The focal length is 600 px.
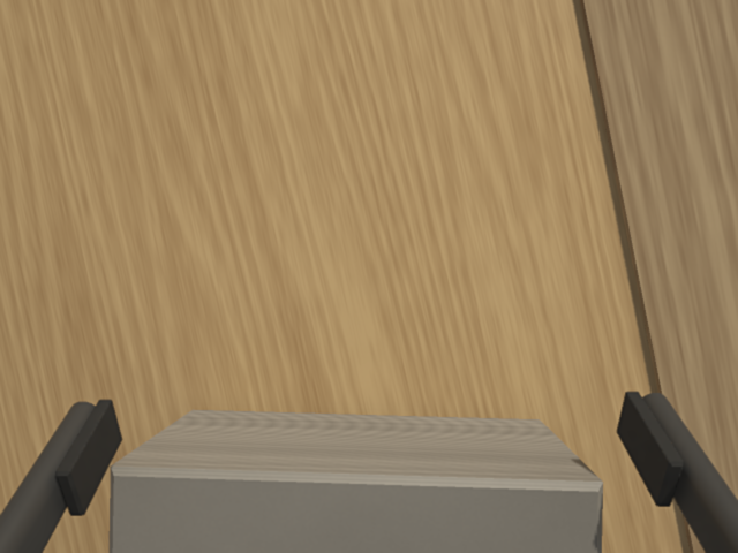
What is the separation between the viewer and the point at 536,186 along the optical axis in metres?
0.152

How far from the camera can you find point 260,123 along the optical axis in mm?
154

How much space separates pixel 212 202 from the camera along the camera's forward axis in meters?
0.155

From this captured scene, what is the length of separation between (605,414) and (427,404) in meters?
0.045

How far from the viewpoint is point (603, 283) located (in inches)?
5.95

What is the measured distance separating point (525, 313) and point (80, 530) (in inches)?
5.06

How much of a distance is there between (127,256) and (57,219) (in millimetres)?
21

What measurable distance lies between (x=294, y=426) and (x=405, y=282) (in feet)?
0.147

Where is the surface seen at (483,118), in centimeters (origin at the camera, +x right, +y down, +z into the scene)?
(2.9, -4.0, 15.2)

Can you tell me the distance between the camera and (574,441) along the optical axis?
152mm

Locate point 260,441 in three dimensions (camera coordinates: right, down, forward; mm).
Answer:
(-23, 35, 126)

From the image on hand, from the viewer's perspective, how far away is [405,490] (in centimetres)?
10.5

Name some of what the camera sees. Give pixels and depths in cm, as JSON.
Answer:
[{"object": "block", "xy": [353, 486], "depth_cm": 10.6}]

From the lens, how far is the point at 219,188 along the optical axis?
15.5cm

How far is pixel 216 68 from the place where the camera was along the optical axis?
0.507 ft
